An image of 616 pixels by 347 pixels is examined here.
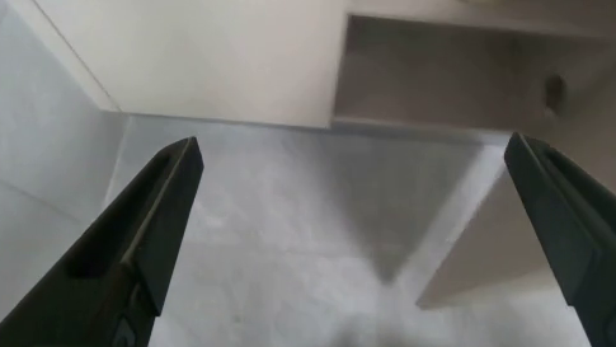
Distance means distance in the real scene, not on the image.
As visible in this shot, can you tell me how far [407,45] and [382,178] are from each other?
0.27 m

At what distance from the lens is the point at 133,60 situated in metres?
0.63

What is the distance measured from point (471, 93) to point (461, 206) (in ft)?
0.78

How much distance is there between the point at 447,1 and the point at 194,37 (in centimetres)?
33.6

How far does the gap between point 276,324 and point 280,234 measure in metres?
0.17

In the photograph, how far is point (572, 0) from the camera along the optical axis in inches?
20.76

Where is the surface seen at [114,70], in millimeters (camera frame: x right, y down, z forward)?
(-305, -163, 656)

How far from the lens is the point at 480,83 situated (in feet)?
2.57

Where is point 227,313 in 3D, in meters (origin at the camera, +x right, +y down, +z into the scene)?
(-0.149, 0.260, 0.773)

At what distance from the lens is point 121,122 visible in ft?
2.82

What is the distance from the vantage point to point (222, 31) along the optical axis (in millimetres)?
550

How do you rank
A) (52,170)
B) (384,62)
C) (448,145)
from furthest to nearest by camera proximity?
(448,145)
(384,62)
(52,170)

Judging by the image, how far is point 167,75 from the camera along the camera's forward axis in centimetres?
66.2

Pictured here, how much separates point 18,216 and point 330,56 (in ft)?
1.66

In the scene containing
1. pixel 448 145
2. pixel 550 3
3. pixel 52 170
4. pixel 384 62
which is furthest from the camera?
pixel 448 145

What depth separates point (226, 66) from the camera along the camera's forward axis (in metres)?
0.63

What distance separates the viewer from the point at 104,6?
20.61 inches

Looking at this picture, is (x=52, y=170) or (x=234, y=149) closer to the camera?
(x=52, y=170)

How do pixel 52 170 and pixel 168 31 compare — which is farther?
pixel 52 170

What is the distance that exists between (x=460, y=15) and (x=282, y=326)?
0.60 m

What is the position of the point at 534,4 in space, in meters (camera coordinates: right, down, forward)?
(0.292, -0.218, 0.513)

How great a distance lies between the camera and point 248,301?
781mm

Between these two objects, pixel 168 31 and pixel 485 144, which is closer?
pixel 168 31
